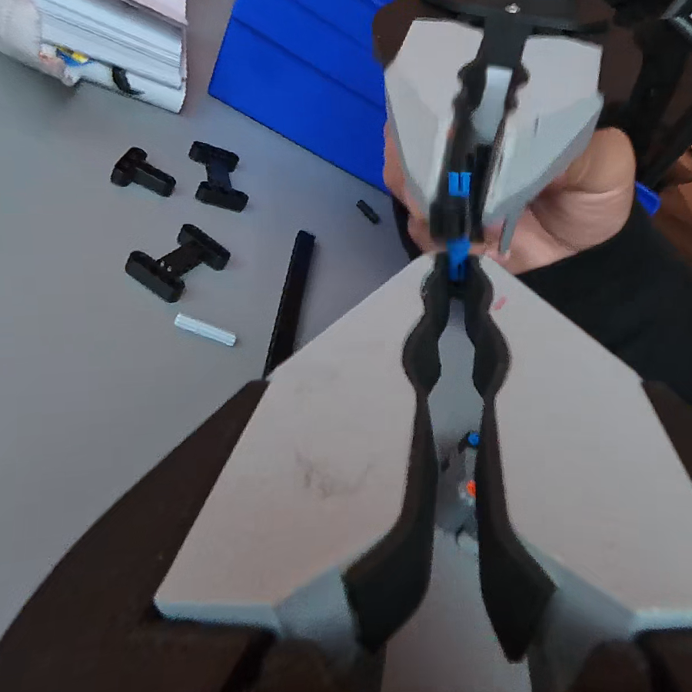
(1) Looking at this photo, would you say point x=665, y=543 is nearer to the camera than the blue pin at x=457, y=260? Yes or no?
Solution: yes
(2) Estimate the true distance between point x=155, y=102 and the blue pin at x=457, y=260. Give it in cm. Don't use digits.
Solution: twenty-six centimetres
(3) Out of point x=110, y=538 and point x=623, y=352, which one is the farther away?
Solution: point x=623, y=352
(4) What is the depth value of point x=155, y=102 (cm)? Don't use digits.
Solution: thirty-four centimetres
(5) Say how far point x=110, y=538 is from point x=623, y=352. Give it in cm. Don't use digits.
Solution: thirty-three centimetres
